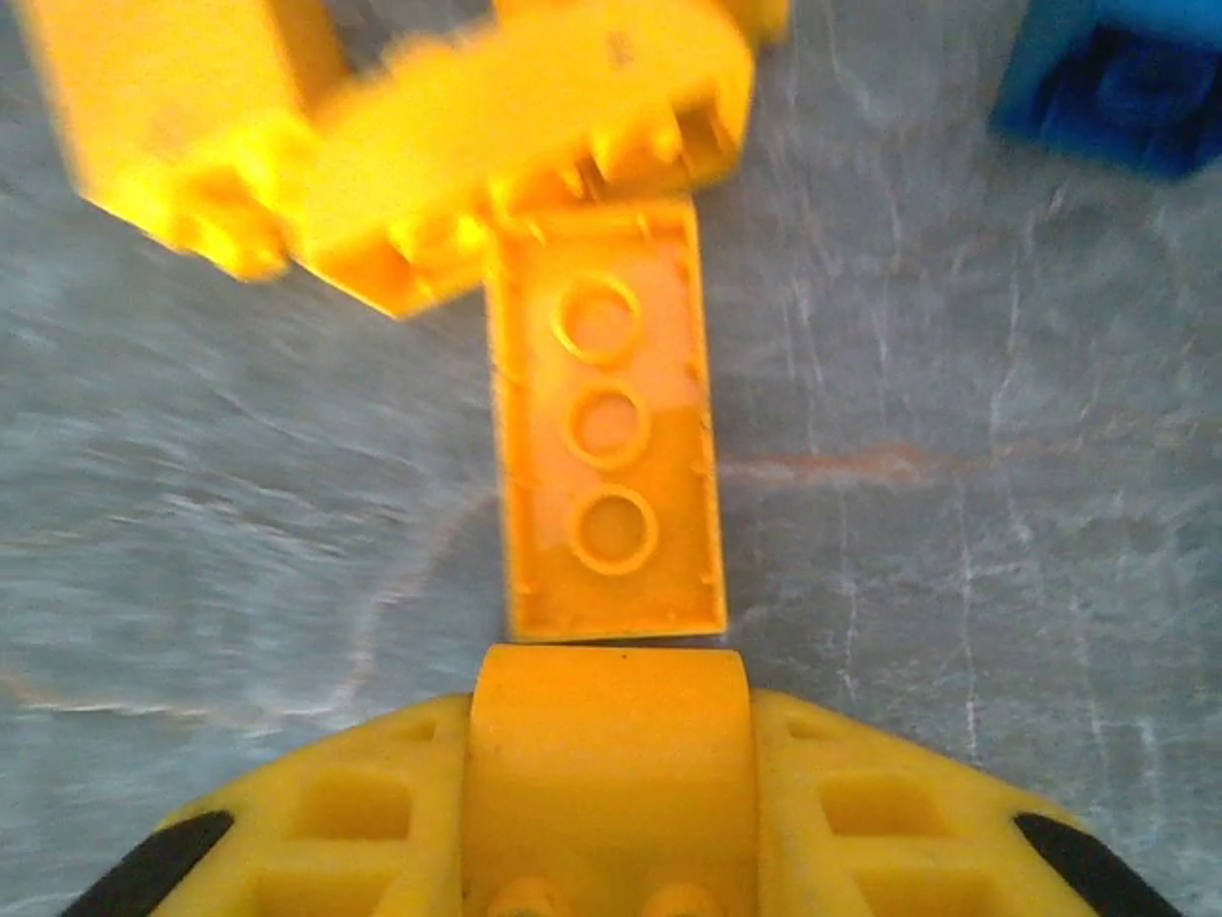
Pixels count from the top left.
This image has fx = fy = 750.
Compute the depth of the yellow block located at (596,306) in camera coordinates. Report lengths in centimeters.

11.5 centimeters.

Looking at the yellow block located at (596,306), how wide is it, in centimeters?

3.2 centimeters.

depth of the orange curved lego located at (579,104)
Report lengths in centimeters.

9.4 centimeters.

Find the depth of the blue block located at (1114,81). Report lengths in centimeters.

10.3 centimeters.

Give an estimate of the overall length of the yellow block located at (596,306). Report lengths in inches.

2.5 inches.

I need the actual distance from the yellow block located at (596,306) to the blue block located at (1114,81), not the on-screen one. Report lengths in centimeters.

7.9 centimeters.

